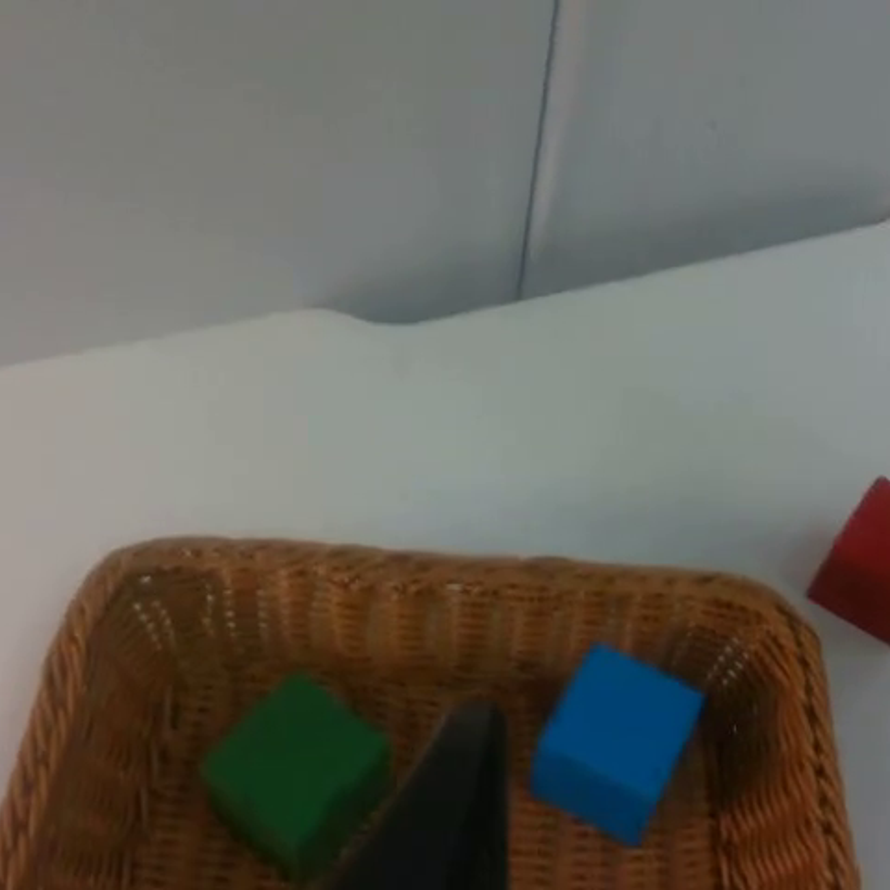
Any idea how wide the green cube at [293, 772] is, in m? 0.062 m
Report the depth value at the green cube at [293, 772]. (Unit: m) 0.404 m
